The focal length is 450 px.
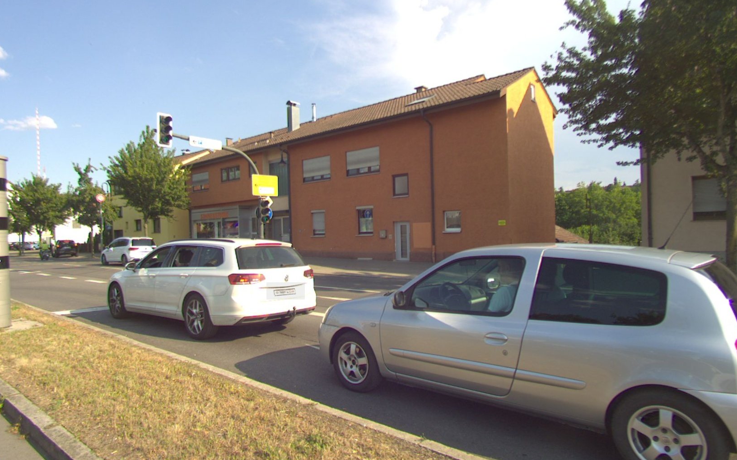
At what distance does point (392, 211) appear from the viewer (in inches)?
892

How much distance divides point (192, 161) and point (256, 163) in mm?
13071

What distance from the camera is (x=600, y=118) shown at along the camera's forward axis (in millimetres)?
12623

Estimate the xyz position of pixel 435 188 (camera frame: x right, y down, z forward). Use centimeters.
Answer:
(306, -189, 2113)

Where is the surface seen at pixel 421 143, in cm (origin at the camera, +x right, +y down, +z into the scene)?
(247, -397, 2153)

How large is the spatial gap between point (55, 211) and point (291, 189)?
31969 mm

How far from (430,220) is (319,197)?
7438mm

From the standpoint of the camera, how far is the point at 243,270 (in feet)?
19.9

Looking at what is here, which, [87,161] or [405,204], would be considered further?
[87,161]

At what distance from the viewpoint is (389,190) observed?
2273cm

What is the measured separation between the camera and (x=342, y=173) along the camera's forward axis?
973 inches

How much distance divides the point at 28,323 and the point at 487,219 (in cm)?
1652

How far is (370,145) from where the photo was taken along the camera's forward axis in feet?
76.8

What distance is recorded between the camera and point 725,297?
2696 millimetres

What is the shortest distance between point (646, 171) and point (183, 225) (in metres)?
33.8

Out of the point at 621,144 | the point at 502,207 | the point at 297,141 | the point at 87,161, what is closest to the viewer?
the point at 621,144

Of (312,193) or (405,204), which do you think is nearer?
(405,204)

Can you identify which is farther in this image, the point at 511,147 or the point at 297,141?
the point at 297,141

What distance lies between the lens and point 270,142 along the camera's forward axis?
96.9ft

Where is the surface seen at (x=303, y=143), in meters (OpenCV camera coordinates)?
(-3.77, -4.88, 25.78)

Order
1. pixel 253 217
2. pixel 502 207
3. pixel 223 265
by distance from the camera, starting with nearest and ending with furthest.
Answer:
pixel 223 265
pixel 502 207
pixel 253 217

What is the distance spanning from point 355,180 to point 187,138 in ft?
28.9

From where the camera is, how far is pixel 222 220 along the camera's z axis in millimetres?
32379
